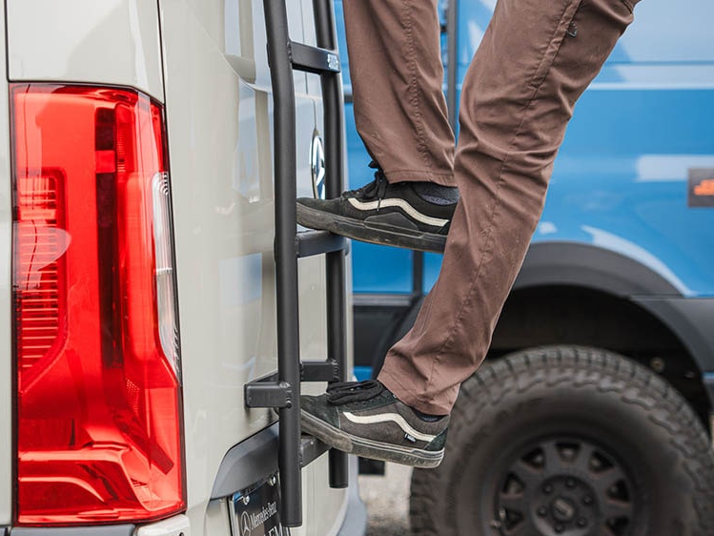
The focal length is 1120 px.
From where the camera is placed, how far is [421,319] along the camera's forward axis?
2.05m

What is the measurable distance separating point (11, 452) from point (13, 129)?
0.45 m

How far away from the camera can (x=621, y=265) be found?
348 centimetres

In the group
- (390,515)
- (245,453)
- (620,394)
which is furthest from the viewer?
(390,515)

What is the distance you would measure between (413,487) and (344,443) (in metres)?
1.59

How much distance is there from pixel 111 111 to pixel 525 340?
7.96 ft

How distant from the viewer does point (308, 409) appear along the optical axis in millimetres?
2028

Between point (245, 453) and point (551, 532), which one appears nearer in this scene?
point (245, 453)

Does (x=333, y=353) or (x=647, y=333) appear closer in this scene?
(x=333, y=353)

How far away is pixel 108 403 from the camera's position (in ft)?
5.24

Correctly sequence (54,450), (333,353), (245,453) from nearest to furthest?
(54,450), (245,453), (333,353)

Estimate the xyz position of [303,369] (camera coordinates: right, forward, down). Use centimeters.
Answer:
(-11, 224, 20)

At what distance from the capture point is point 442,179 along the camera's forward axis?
2168 millimetres

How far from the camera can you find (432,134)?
219 centimetres

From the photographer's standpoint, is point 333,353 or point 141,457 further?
point 333,353

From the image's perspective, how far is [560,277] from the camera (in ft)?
11.5

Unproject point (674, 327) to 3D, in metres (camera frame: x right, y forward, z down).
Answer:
(0.98, 3.48, 0.18)

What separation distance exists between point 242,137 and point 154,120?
0.31 metres

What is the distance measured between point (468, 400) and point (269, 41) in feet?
6.09

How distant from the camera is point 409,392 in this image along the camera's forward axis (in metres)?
2.02

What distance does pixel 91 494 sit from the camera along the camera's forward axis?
159cm

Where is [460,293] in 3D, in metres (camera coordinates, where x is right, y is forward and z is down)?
(0.18, 1.97, 0.04)

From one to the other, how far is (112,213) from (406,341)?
681mm
